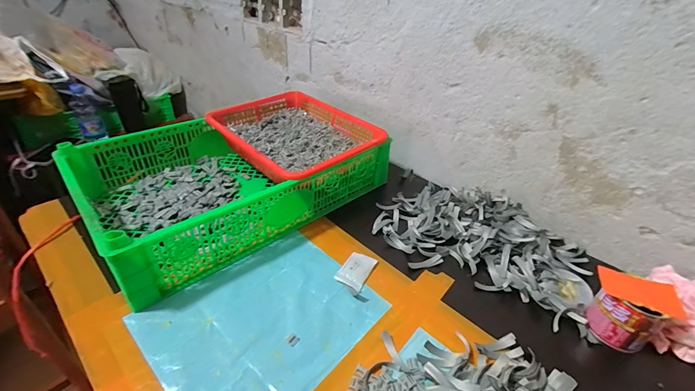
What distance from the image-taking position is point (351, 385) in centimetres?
34.5

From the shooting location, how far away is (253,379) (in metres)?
0.34

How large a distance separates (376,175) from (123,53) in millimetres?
1277

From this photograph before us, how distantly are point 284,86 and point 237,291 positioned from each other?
65.1 centimetres

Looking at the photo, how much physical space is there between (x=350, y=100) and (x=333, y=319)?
521 millimetres

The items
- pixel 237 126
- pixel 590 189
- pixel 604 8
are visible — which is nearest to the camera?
pixel 604 8

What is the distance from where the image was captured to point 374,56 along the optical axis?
0.69 metres

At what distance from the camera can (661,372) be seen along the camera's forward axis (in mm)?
409

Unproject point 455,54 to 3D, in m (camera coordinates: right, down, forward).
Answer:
(0.187, -0.242, 0.559)

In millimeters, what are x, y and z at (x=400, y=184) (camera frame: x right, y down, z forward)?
(114, -23, 707)

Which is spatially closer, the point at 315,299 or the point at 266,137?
the point at 315,299

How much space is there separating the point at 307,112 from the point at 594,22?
52.5cm

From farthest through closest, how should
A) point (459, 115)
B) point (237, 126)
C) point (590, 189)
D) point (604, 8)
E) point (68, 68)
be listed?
point (68, 68) → point (237, 126) → point (459, 115) → point (590, 189) → point (604, 8)

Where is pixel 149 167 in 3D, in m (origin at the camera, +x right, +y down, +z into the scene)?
(-0.358, -0.051, 0.604)

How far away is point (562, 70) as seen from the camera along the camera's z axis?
464mm

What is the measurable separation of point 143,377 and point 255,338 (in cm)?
11.1

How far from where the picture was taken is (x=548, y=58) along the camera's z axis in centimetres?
46.9

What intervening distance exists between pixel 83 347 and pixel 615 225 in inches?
28.13

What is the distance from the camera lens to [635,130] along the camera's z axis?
1.418 feet

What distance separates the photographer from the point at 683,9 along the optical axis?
0.36 metres

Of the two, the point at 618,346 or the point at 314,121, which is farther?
the point at 314,121

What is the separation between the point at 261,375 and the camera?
0.35 meters

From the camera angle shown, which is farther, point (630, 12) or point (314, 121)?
point (314, 121)
